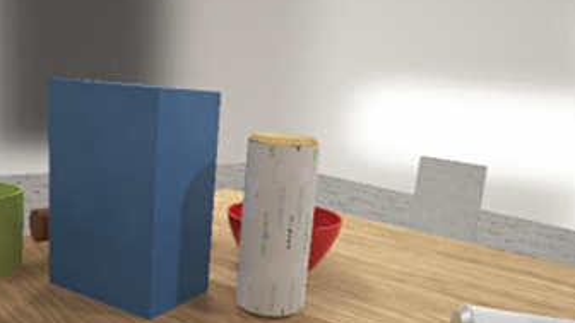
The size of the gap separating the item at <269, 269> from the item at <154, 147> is 1in.
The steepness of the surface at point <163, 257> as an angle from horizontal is 90 degrees.
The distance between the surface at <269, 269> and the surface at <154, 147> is 5in.
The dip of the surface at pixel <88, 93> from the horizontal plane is 90 degrees.
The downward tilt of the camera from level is 8 degrees.
